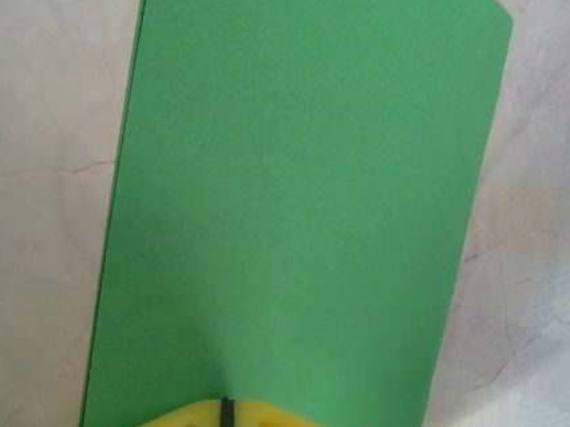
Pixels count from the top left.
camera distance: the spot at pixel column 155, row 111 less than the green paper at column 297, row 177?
yes
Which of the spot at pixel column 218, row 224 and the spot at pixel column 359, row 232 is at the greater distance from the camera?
the spot at pixel column 359, row 232
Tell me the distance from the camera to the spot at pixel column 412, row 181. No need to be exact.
11 centimetres
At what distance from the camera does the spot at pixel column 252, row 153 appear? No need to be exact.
8 centimetres
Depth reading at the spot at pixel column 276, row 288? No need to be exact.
9 centimetres
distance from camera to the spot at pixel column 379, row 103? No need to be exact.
10 centimetres
